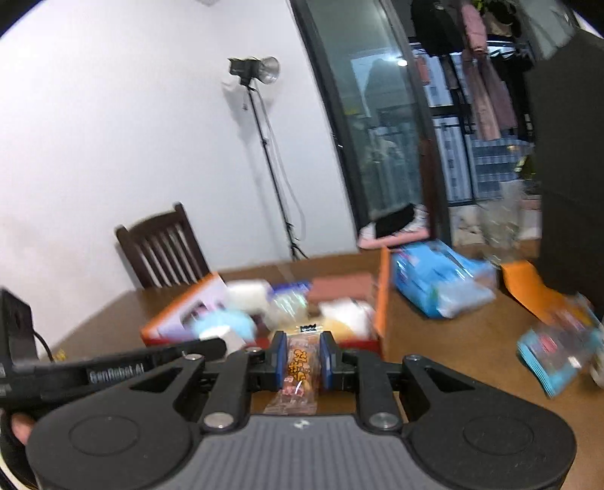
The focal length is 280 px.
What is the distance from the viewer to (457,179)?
295.3 cm

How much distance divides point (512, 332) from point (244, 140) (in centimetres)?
194.0

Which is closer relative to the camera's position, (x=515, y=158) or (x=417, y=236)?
(x=417, y=236)

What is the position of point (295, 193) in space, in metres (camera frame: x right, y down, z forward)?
(-0.050, -0.531, 1.836)

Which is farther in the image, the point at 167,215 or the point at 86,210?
the point at 167,215

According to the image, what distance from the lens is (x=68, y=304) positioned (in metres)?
0.670

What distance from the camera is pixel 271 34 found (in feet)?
4.592

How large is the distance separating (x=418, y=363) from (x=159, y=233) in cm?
116.2

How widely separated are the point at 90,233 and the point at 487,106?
3.185 meters

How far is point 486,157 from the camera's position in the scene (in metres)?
2.579

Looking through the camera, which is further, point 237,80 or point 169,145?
point 237,80

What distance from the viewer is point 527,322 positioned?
0.258 m

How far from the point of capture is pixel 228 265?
61.16 inches

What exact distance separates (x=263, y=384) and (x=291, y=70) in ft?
6.442

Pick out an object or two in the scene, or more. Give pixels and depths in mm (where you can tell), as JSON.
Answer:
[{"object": "light stand", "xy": [264, 151]}, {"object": "dark wooden chair", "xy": [162, 249], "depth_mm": 1049}, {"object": "orange envelope", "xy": [529, 287], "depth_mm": 301}, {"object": "table", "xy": [453, 339], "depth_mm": 286}, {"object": "orange-printed snack packet", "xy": [298, 371], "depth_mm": 134}, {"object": "blue packet", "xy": [555, 354]}]

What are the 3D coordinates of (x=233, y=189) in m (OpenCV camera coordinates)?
(-0.431, -0.515, 1.658)

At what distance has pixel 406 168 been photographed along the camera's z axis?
176.3cm

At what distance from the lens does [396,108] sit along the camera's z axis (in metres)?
1.581
